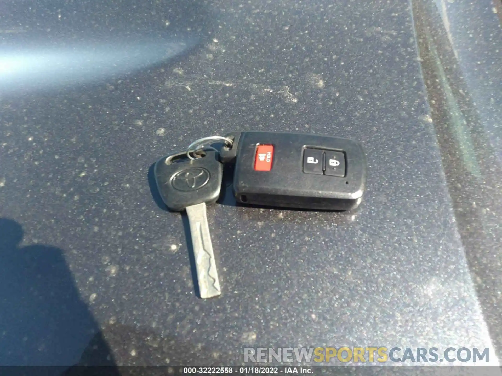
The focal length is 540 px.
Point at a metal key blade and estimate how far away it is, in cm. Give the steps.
Position in the image: (203, 251)
Edges: (195, 205), (211, 297)
Size in the image = √((211 - 195)² + (297 - 205)²) = 93 px
Real size ≈ 4.6 cm
Depth = focal length × real size / size in the image = 540 × 4.6 / 93 = 26.7 cm
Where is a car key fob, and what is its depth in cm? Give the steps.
Position in the image: (296, 170)
Edges: (222, 161), (365, 178)
Size in the image = √((365 - 222)² + (178 - 161)²) = 144 px
Real size ≈ 7.4 cm
Depth = focal length × real size / size in the image = 540 × 7.4 / 144 = 27.8 cm
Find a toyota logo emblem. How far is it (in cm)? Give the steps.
Position in the image: (190, 179)
Edges: (171, 183), (209, 174)
Size in the image = √((209 - 171)² + (183 - 174)²) = 39 px
Real size ≈ 2.1 cm
Depth = focal length × real size / size in the image = 540 × 2.1 / 39 = 29.1 cm
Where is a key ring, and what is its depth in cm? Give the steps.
Position in the image: (205, 141)
Edges: (187, 149), (232, 140)
Size in the image = √((232 - 187)² + (149 - 140)²) = 46 px
Real size ≈ 2.5 cm
Depth = focal length × real size / size in the image = 540 × 2.5 / 46 = 29.3 cm
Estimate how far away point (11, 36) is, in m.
0.356
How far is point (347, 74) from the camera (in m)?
0.328
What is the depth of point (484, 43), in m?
0.353
